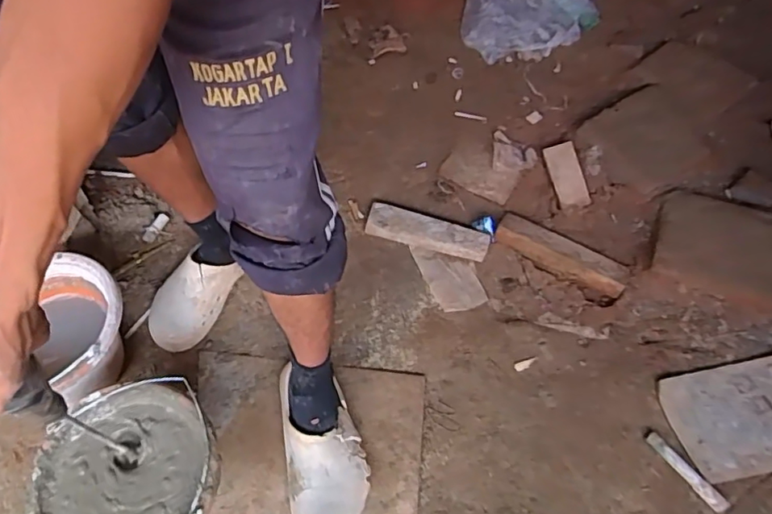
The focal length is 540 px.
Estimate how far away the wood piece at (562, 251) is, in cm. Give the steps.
Edge pixels: (497, 227), (625, 287)
Physical span ≈ 27.0 cm
Span in the image = √((625 − 497)² + (287 − 227)²) = 141 px
Depth = focal length × physical span ÷ span in the image = 540 × 27.0 ÷ 141 = 103.4 cm
